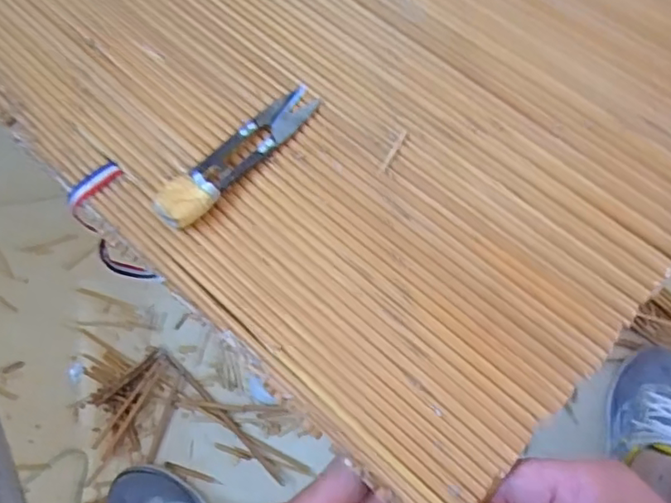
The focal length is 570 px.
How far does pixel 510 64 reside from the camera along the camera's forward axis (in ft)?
1.014

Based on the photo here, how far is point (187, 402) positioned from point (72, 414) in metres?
0.139

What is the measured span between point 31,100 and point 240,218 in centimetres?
14.2

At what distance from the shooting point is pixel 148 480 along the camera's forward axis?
0.640 m

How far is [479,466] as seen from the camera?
0.815 feet

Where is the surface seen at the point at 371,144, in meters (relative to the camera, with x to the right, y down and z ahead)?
(0.019, -0.056, 0.302)

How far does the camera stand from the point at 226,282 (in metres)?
0.279

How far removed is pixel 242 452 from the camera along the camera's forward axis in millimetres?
678

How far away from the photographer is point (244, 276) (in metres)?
0.280

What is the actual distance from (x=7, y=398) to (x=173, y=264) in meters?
0.564

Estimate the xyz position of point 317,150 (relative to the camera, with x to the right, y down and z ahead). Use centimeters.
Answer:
(-0.9, -5.3, 30.3)

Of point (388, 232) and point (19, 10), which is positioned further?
point (19, 10)

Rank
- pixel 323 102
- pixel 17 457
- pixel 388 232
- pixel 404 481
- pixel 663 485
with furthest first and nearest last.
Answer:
pixel 17 457 → pixel 663 485 → pixel 323 102 → pixel 388 232 → pixel 404 481

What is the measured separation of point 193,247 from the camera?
28.7 cm

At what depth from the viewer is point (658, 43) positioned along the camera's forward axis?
0.297 meters

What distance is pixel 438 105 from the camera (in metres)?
0.306

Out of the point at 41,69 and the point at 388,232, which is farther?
the point at 41,69

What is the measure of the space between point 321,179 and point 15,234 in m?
0.657

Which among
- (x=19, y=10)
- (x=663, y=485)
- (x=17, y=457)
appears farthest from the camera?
(x=17, y=457)

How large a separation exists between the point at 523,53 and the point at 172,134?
19.4 cm

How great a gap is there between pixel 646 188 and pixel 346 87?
6.33 inches

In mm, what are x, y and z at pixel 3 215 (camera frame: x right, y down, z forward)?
(-460, -50, 796)
